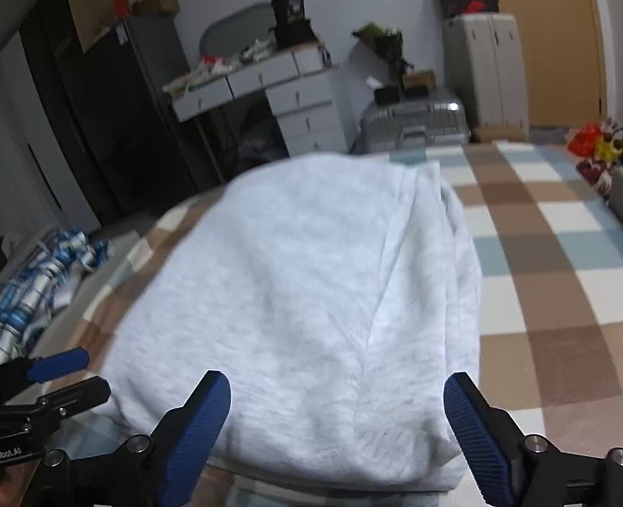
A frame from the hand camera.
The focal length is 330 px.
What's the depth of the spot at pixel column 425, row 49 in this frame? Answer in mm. The spot at pixel column 425, row 49 is at a depth of 1606 millimeters.
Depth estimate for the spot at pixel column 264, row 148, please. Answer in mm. From the lens, the spot at pixel column 264, row 148 is about 1855 millimeters away.
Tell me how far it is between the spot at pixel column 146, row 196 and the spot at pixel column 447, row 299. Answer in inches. The estimated distance from the spot at pixel column 447, row 299 to the spot at pixel column 146, row 196 is 96.9 inches.
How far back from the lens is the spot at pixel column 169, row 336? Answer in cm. The camera is separated from the spot at pixel column 169, row 336 by 19.0 centimeters.
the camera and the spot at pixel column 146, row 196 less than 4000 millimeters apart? yes
